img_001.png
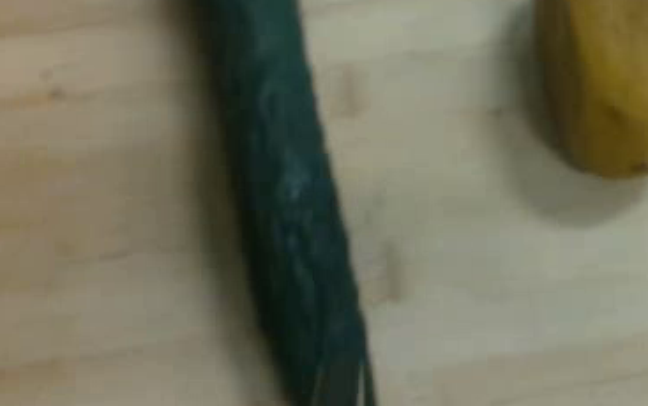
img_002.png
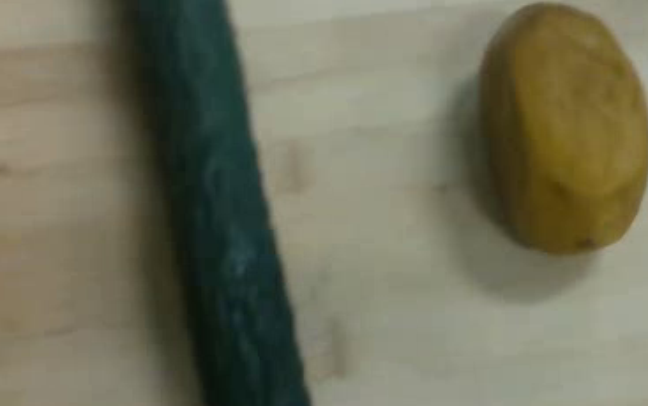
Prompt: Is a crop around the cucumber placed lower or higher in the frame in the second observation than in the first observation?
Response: lower

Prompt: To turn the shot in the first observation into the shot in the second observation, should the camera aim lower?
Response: no

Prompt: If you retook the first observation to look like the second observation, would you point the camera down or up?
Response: up

